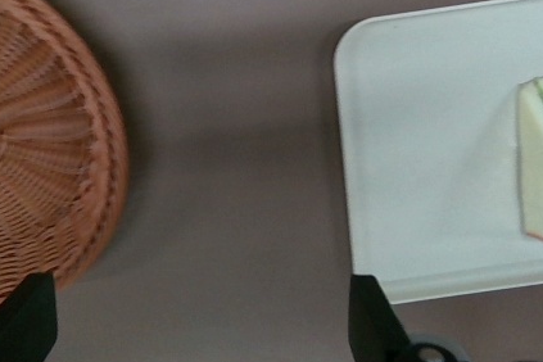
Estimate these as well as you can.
Fingertips to the tray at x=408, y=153, what's the distance? Roughly is fine.
12 inches
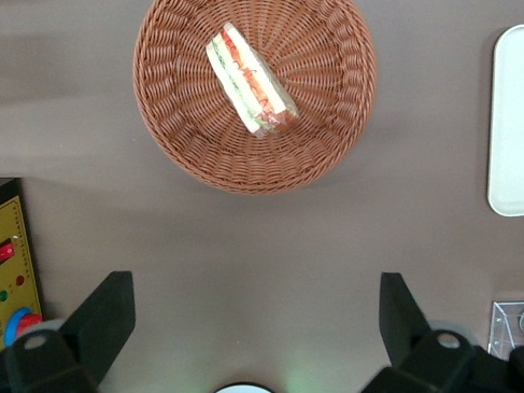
Fingertips to the basket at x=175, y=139, what's the distance? Roughly is fine.
16 inches
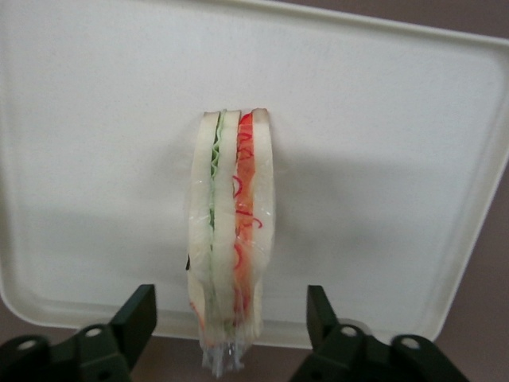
Fingertips to the sandwich, what's the distance? Roughly is fine.
1 inch
